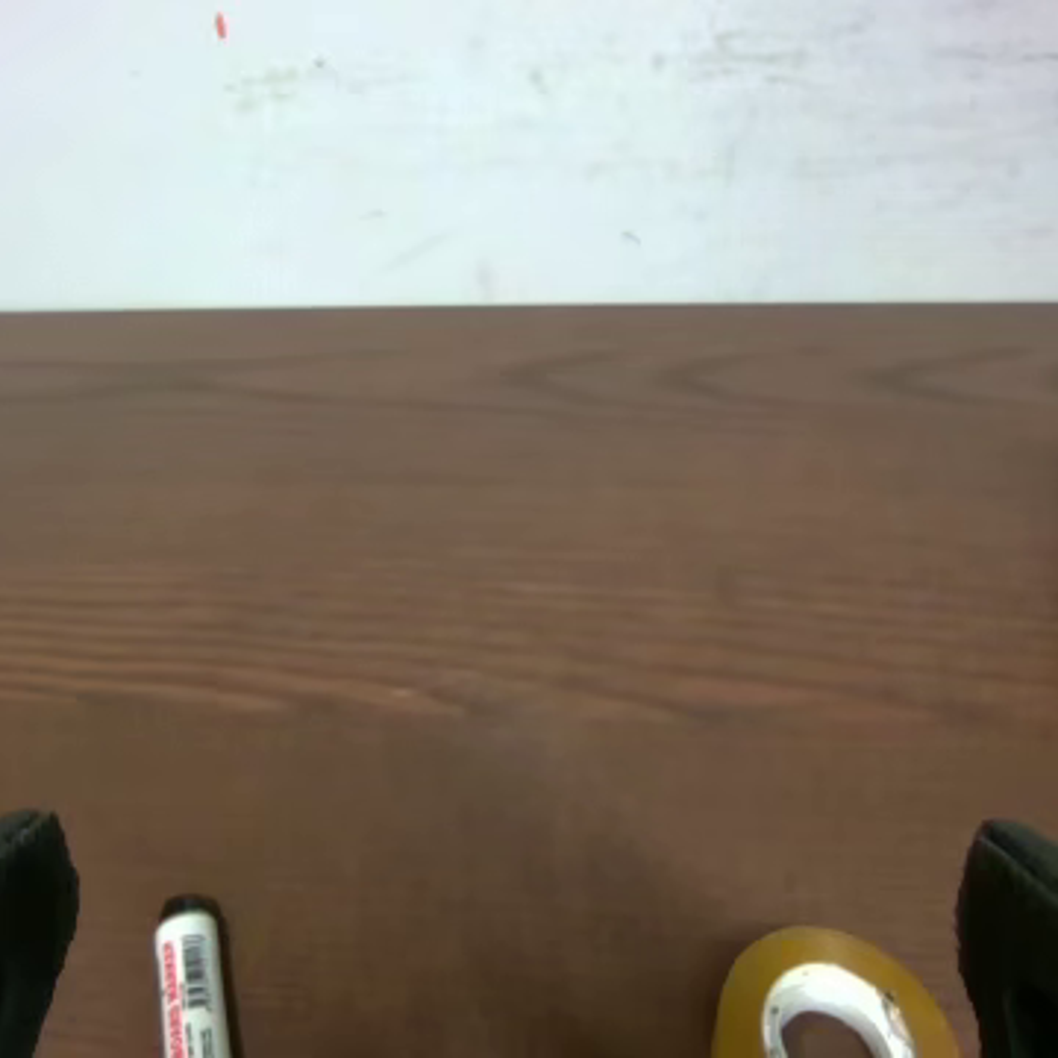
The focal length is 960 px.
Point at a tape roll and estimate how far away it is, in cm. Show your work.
Position in the image: (809, 971)
Edge pixels: (724, 991), (927, 991)
Apparent span = 927 - 724 = 203 px
True span ~ 4.7 cm
Depth = focal length * true span / apparent span = 960 * 4.7 / 203 = 22.2 cm
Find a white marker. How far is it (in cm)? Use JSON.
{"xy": [189, 938], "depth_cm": 25.1}
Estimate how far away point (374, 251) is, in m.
0.59
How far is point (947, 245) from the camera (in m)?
0.56
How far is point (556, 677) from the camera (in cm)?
34.4
